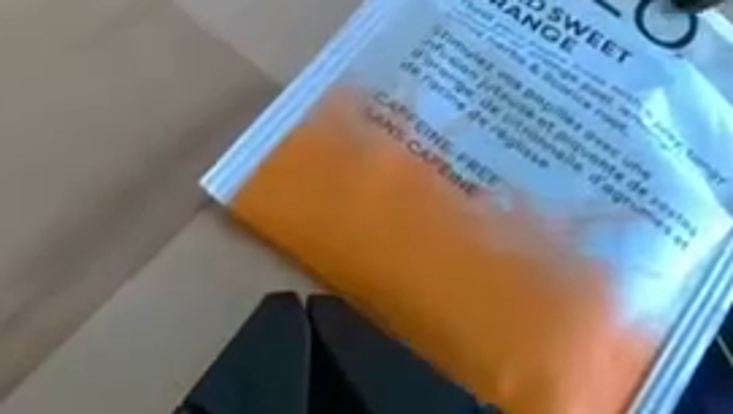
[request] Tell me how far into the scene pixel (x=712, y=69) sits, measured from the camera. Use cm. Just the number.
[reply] 13.4
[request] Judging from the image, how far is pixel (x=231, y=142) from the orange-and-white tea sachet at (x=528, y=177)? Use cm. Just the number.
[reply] 3.9
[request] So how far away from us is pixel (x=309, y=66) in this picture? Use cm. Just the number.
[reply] 12.0
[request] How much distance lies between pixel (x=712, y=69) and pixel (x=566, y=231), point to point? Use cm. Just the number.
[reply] 3.7
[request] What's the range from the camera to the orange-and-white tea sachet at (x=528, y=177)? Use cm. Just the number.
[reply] 11.9
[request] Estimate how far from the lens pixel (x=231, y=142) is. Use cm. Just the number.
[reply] 11.3
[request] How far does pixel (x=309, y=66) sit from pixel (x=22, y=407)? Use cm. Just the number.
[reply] 5.8
